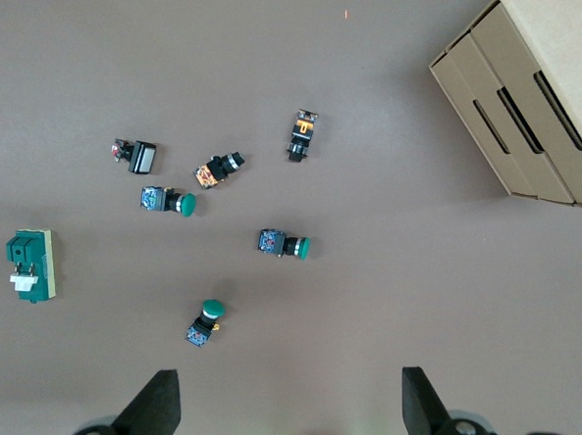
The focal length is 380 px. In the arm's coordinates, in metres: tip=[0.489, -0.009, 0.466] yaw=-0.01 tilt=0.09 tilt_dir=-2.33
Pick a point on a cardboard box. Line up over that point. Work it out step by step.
Cardboard box: at (549, 108)
Going straight down, the gripper lands at: (323, 221)
Offset right in the picture ≈ 0.227 m
Offset up in the picture ≈ 0.143 m
Picture right, in the arm's axes = (cos(yaw), sin(yaw)) = (cos(-0.01), sin(-0.01)) = (1.000, -0.010)
Picture up, in the arm's axes = (-sin(yaw), cos(yaw)) = (0.010, 1.000)
Move = offset right * picture right + offset up * picture up = 0.227 * (1.000, -0.010) + 0.143 * (0.010, 1.000) = (0.228, 0.141) m
Goal = tip + move = (0.489, -0.009) + (0.228, 0.141) = (0.717, 0.132) m
Length of the move = sqrt(0.228^2 + 0.141^2) = 0.268 m
Lined up before moving (within 0.02 m)? 0.268 >= 0.02, so no
